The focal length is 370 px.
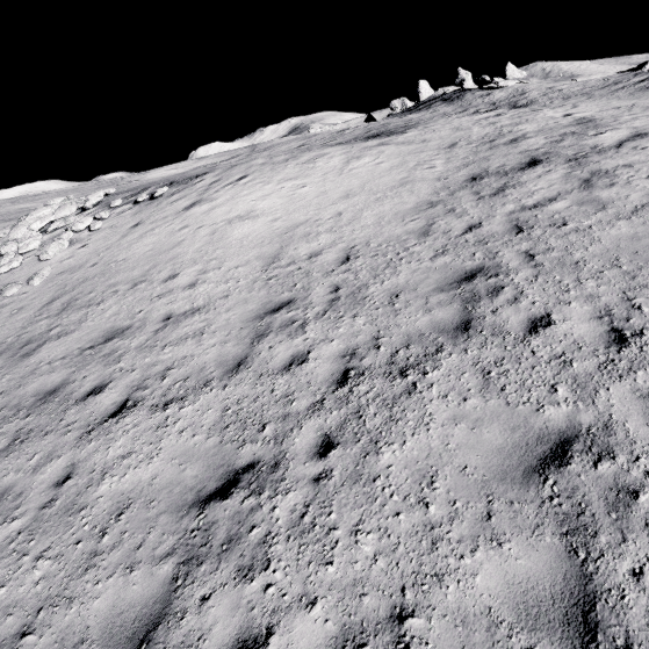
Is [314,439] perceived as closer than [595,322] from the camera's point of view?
Yes

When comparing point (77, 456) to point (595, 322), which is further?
point (77, 456)

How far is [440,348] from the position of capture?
6019mm

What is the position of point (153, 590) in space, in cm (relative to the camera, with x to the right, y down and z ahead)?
(-189, 295, 405)

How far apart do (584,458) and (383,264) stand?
5.79 metres

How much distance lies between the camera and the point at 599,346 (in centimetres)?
527

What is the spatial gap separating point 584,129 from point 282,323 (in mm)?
15528

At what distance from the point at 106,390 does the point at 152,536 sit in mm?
3725

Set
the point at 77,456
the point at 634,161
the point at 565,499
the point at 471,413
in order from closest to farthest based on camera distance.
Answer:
the point at 565,499 < the point at 471,413 < the point at 77,456 < the point at 634,161

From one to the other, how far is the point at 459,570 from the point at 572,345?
372cm

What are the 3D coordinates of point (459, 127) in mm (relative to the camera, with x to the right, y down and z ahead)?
(6992, -10184, 19493)

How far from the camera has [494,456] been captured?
428 centimetres

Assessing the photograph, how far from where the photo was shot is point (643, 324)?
5.41 meters

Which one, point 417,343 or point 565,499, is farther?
point 417,343

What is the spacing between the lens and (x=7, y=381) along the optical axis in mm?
8564

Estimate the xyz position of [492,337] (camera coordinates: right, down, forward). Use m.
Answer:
(2.73, 0.21, 5.94)

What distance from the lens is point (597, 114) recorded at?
18.1 metres

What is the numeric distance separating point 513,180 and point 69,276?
14.5 metres

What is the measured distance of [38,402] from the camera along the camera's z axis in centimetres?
761

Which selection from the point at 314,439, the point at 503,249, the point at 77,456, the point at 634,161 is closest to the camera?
the point at 314,439

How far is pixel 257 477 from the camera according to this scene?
16.1 ft

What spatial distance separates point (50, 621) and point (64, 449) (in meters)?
2.84

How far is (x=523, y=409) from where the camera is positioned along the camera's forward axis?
471cm
